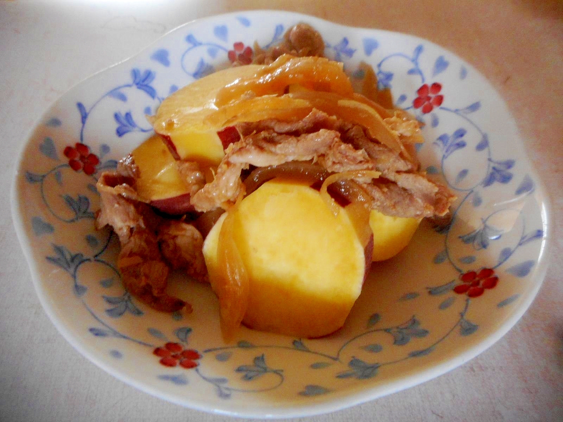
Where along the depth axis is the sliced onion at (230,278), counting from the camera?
Roughly 14.0 cm.
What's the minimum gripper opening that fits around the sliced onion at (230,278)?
1.2 cm or so.
